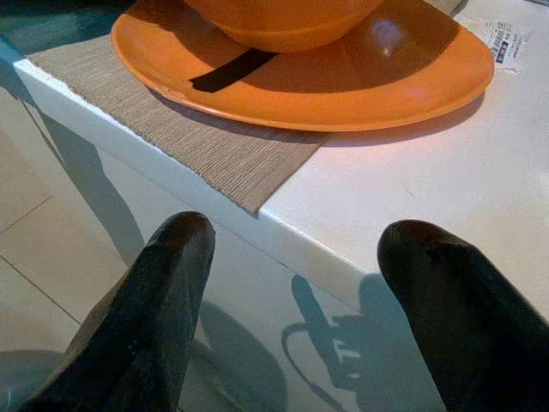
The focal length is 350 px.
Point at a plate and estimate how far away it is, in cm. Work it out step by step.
Pixel: (408, 66)
Edge pixels: (125, 65), (493, 65)
Size in the image = 493 - 125 = 368 px
Real size ~ 20.6 cm
Depth = focal length * real size / size in the image = 350 * 20.6 / 368 = 19.6 cm
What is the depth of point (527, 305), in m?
0.065
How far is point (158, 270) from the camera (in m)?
0.069
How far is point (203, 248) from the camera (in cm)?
9.7
